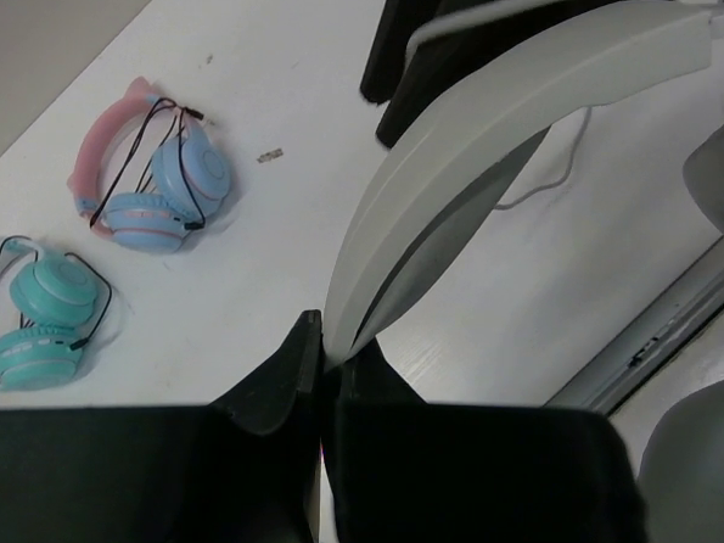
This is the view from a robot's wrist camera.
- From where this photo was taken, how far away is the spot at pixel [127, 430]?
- 34 millimeters
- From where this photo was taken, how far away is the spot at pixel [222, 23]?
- 603 millimeters
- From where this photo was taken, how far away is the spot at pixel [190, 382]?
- 512 millimeters
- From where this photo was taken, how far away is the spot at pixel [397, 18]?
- 175 millimeters
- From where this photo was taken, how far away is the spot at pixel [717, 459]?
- 169 millimeters
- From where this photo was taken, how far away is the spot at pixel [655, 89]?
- 458 millimeters
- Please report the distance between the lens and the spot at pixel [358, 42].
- 549 millimeters
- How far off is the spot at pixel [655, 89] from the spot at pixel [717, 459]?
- 407 millimeters
